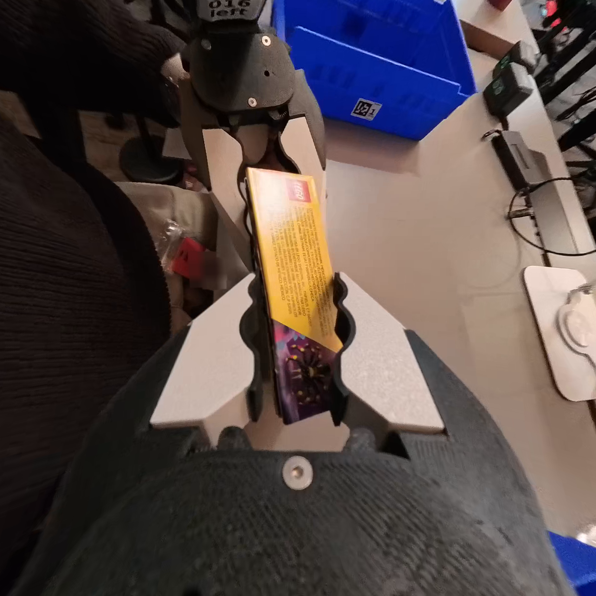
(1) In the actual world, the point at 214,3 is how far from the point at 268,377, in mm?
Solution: 291
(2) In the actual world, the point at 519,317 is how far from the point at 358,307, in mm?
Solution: 462
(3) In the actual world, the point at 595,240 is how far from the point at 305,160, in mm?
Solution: 2178
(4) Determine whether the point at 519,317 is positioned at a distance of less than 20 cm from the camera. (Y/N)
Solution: N
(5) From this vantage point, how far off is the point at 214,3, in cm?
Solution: 14
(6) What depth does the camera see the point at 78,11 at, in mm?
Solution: 215
